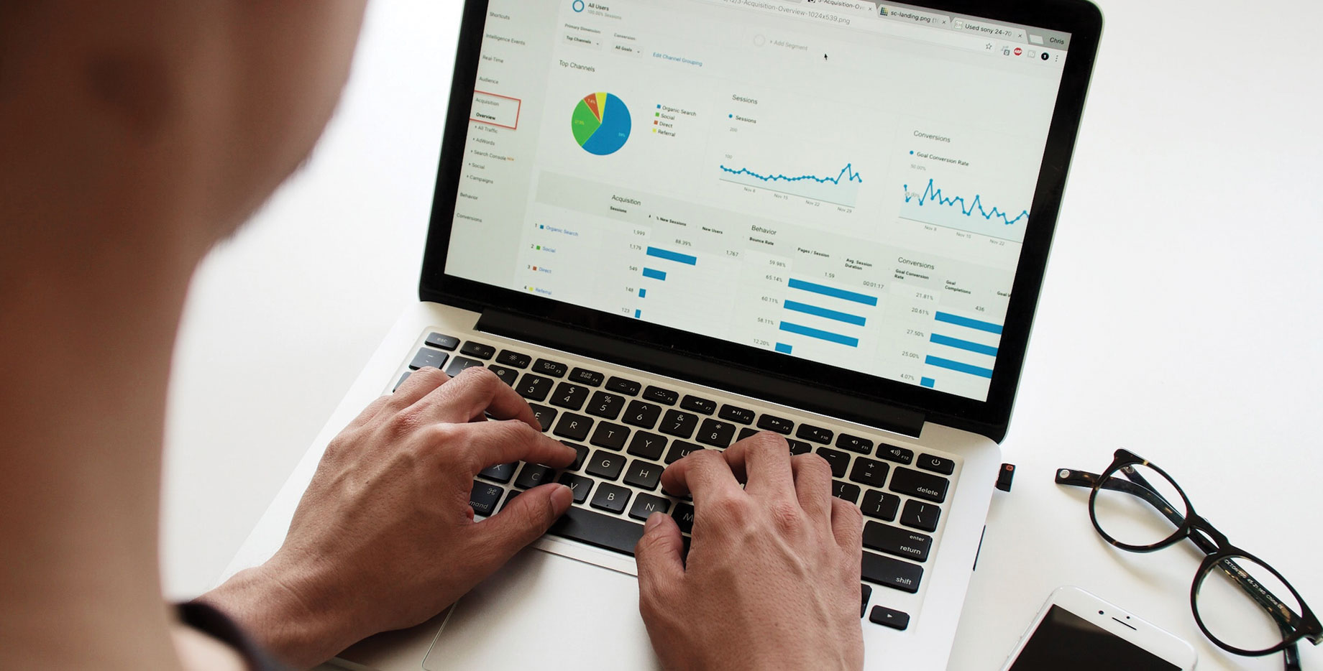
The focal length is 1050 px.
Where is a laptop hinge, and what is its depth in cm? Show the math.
Position in the image: (704, 373)
Edge pixels: (482, 317), (922, 424)
Size in pixels = sqrt((922 - 482)^2 + (424 - 317)^2) = 453 px
True size ≈ 23.1 cm
Distance = focal length * true size / size in pixels = 1050 * 23.1 / 453 = 53.5 cm
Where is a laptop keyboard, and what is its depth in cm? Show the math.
Position in the image: (676, 431)
Edge pixels: (395, 387), (938, 526)
Size in pixels = sqrt((938 - 395)^2 + (526 - 387)^2) = 561 px
True size ≈ 26.6 cm
Distance = focal length * true size / size in pixels = 1050 * 26.6 / 561 = 49.8 cm
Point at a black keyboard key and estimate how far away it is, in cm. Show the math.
Position in the image: (598, 530)
Edge pixels: (554, 523), (642, 537)
Size in pixels = sqrt((642 - 554)^2 + (537 - 523)^2) = 89 px
True size ≈ 4.0 cm
Distance = focal length * true size / size in pixels = 1050 * 4.0 / 89 = 47.2 cm
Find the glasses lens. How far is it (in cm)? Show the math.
Position in the image: (1138, 506)
Edge pixels: (1094, 497), (1186, 515)
Size in pixels = sqrt((1186 - 1094)^2 + (515 - 497)^2) = 94 px
True size ≈ 4.6 cm
Distance = focal length * true size / size in pixels = 1050 * 4.6 / 94 = 51.4 cm
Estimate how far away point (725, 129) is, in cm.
50.9
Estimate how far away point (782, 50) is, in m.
0.501
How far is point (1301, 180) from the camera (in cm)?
64.5
